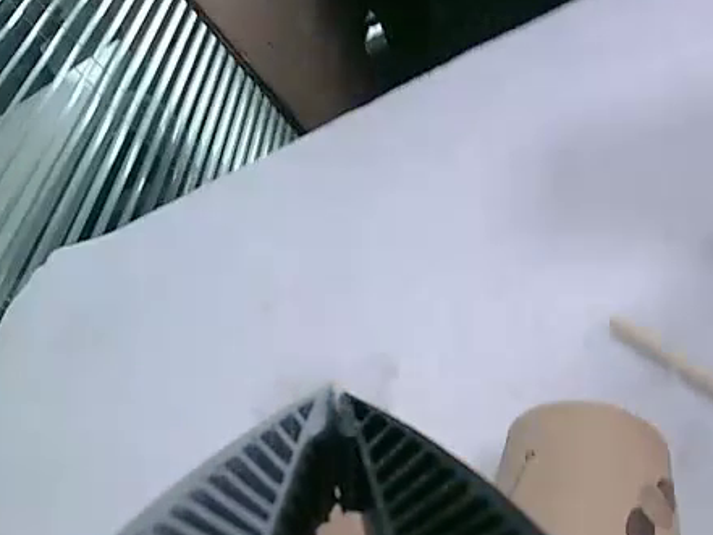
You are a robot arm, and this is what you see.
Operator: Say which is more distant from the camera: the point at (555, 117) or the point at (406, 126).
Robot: point at (406, 126)
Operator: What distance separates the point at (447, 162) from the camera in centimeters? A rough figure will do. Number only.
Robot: 43
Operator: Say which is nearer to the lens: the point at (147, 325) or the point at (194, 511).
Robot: point at (194, 511)
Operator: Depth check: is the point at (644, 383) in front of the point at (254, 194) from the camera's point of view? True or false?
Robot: True
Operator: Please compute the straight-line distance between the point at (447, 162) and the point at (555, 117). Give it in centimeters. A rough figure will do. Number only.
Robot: 7
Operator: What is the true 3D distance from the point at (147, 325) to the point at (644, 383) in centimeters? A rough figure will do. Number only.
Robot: 34
